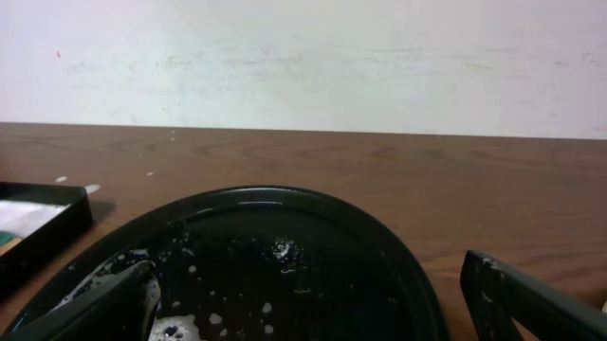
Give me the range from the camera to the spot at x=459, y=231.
Approx. 35.9 centimetres.

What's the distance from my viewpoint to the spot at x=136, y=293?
Approx. 8.4 centimetres.

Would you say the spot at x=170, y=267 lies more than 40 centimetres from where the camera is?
No.

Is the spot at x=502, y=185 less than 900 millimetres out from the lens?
Yes.

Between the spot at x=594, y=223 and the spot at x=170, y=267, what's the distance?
Approx. 50.9 centimetres.

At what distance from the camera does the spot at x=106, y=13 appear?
Approx. 59.0 centimetres.

